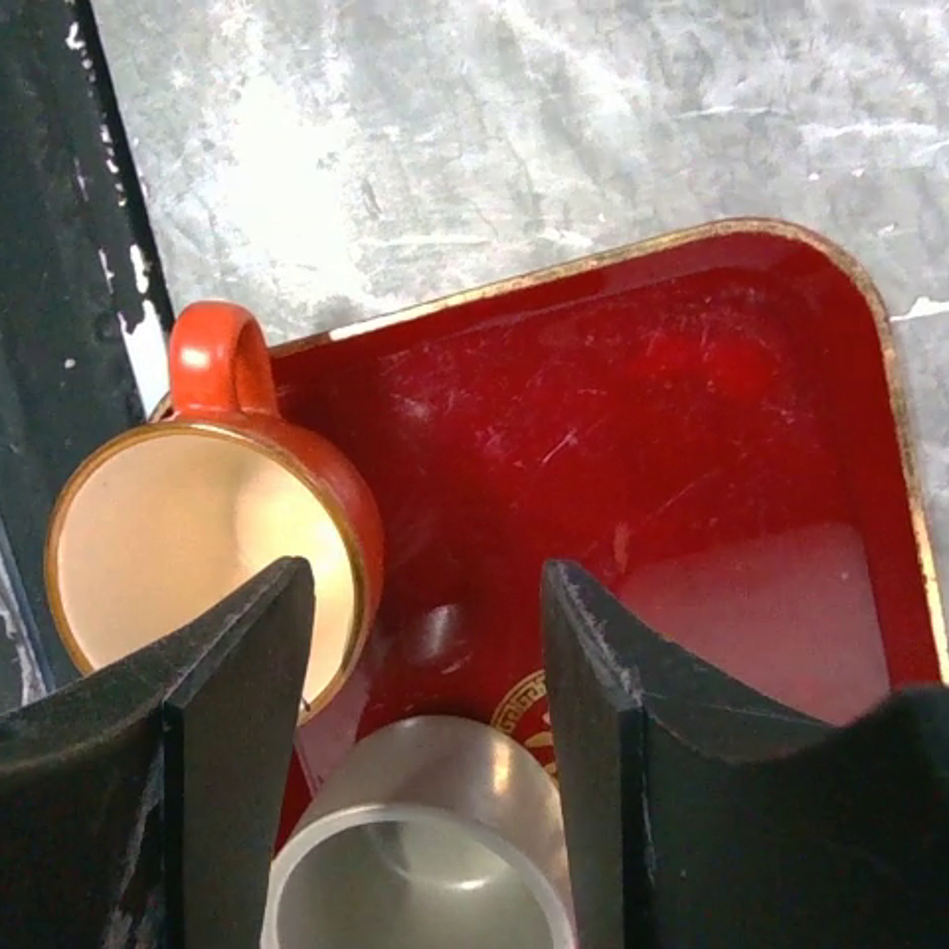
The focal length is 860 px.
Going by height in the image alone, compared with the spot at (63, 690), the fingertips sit higher.
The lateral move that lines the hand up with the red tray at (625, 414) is 4 cm right.
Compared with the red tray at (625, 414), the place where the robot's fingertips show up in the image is lower.
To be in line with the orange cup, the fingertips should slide 4 cm left.
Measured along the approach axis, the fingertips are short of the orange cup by 2 cm.
